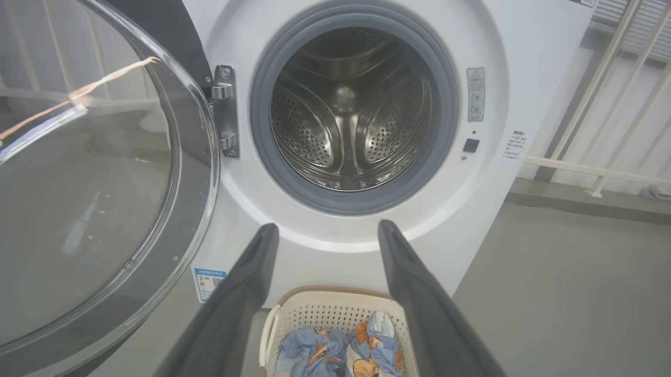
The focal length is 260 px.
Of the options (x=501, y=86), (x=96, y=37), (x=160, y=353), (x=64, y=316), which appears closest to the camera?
(x=96, y=37)

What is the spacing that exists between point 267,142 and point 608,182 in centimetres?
186.5

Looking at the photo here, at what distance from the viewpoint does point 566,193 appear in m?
1.410

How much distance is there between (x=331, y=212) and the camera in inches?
19.75

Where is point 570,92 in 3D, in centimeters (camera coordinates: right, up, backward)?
(116.0, 53.8, -123.8)

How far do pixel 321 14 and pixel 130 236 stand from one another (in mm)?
365

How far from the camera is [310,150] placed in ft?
2.610

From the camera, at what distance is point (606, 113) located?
1243 millimetres

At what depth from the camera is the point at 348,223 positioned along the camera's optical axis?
517mm

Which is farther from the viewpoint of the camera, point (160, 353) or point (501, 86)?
point (160, 353)

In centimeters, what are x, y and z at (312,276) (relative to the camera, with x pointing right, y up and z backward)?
(-5.1, -16.3, -55.5)

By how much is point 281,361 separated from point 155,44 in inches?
20.46

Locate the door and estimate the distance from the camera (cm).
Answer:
[88,184], 22.3 cm

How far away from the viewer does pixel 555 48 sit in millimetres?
353

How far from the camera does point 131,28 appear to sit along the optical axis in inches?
7.13

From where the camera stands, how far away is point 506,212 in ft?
4.149

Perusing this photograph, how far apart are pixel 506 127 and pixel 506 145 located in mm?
31

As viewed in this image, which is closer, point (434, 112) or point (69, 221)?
point (69, 221)
